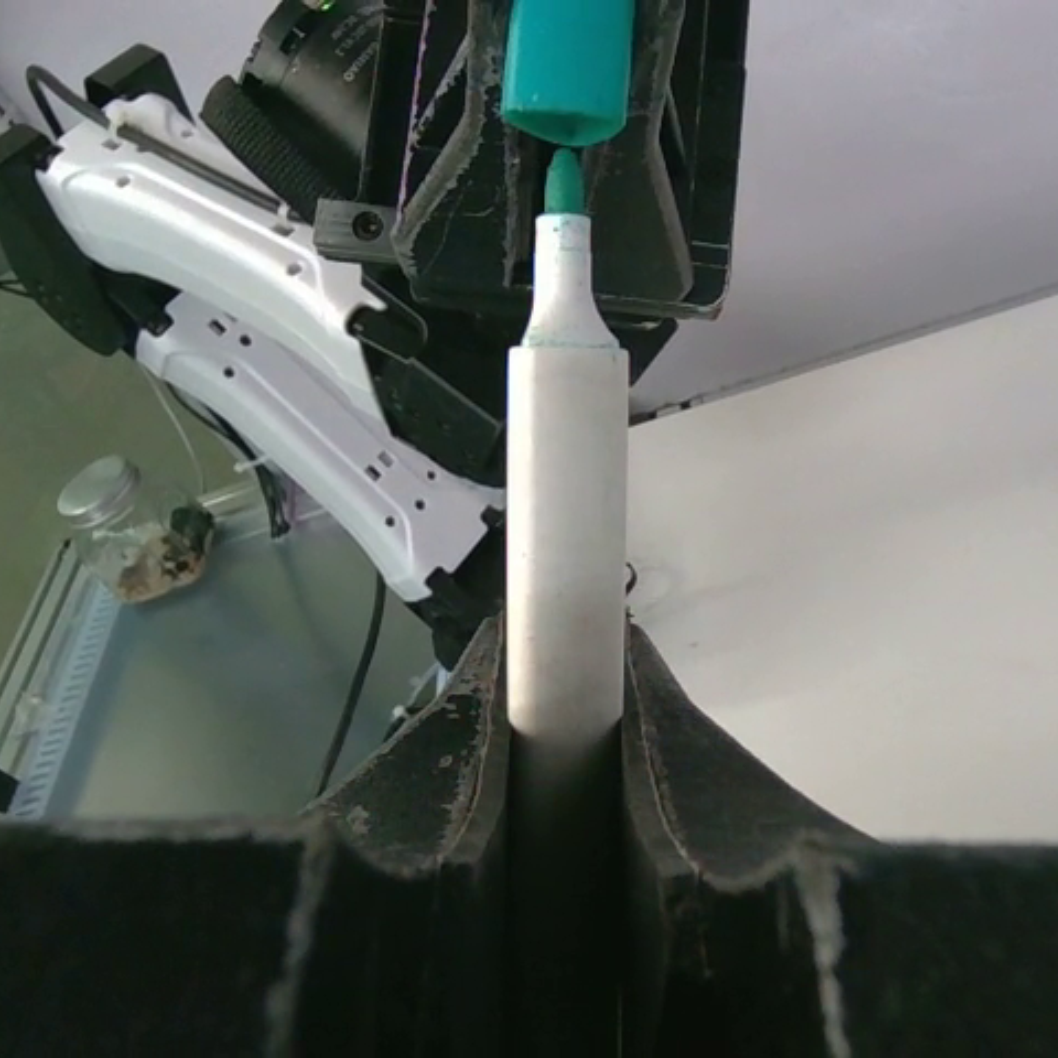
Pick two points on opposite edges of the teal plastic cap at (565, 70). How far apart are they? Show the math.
Physical size ≈ 1.2 cm
Opposite edges: (507, 66), (630, 75)
Apparent size = √((630 - 507)² + (75 - 66)²) = 123 px
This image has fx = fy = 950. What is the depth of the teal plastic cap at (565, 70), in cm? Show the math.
Depth = focal length × physical size / apparent size = 950 × 1.2 / 123 = 9.3 cm
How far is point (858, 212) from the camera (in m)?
0.725
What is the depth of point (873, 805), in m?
0.501
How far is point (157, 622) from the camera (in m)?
0.831
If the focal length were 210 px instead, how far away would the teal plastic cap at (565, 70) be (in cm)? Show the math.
Depth = focal length × physical size / apparent size = 210 × 1.2 / 123 = 2.0 cm
